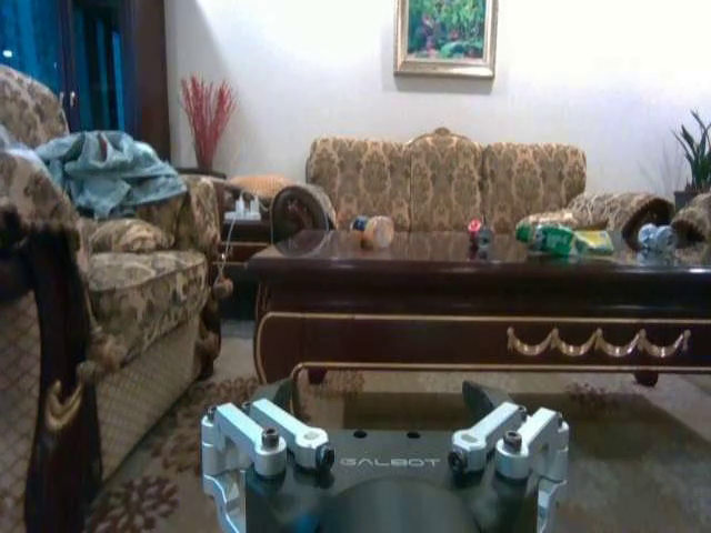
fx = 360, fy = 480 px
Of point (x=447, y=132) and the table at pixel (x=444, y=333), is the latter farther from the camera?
no
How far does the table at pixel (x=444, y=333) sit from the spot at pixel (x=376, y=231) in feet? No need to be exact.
1
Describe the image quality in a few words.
Soft, slightly grainy, dim near the floor
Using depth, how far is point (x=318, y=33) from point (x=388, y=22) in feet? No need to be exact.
2
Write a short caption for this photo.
Robot gripper facing a cluttered coffee table
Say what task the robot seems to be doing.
Possibly tidying a living room
